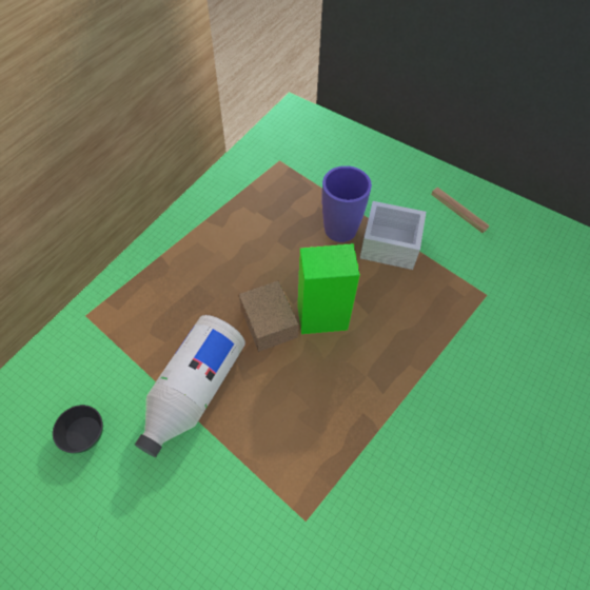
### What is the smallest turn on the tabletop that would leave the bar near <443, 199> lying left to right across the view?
Around 49°

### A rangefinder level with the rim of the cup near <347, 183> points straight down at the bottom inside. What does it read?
Around 96 mm

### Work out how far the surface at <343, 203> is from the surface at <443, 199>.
Around 220 mm

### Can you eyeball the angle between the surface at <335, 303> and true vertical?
Around 0°

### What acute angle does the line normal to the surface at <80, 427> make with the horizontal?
Around 90°

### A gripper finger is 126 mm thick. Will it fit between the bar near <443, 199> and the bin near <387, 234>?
No

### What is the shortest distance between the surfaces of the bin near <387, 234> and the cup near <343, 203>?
Around 8 mm

